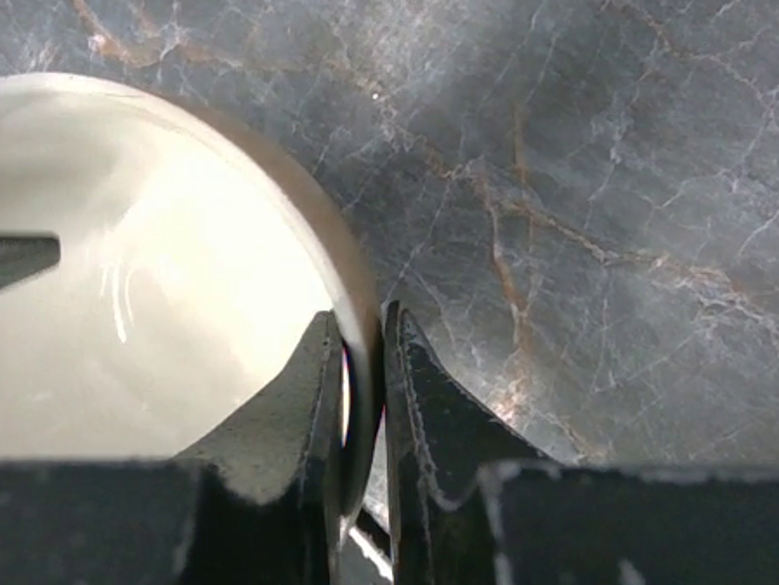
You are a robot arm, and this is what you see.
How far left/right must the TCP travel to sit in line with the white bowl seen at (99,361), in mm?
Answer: 66 mm left
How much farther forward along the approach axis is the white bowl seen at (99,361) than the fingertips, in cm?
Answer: 1.2 cm
